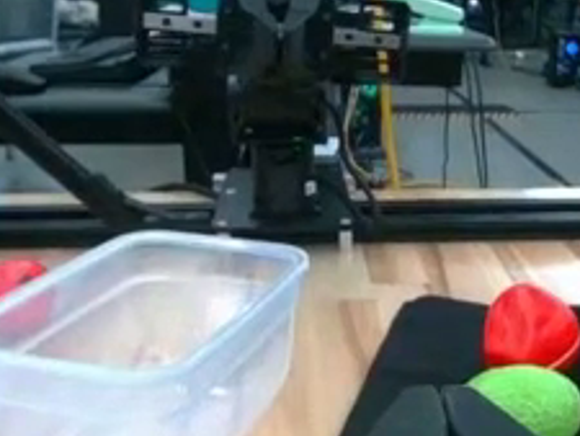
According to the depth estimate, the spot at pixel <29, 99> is 1.15 meters from the camera.
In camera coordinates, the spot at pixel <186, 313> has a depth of 0.51 meters.
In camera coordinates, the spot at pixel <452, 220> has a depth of 0.77 meters.
